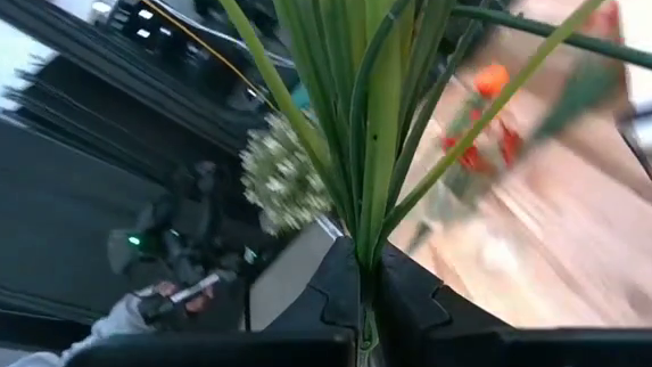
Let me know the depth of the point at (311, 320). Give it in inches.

2.4 in

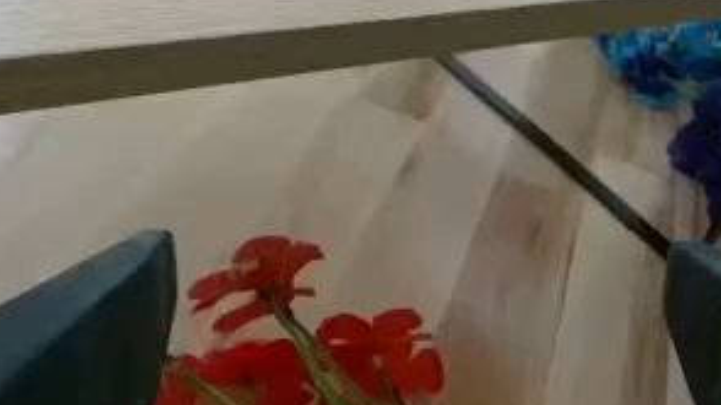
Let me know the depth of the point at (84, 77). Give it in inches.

5.5 in

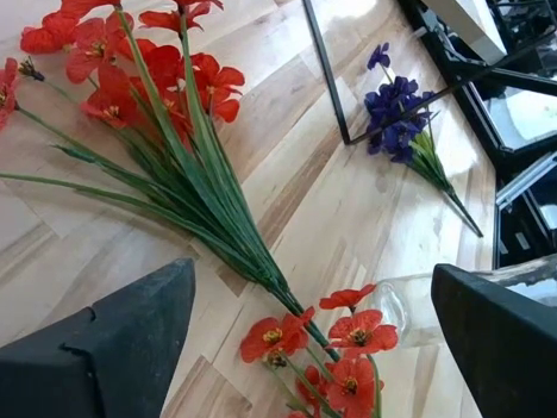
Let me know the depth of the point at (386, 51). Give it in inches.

20.6 in

